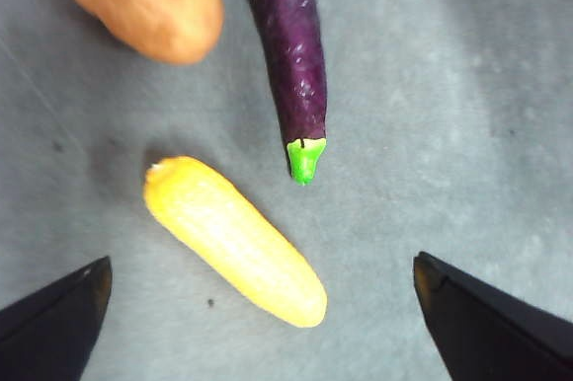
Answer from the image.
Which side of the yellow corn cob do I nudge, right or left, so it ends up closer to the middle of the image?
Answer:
left
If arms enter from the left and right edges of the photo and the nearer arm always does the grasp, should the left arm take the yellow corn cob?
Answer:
yes
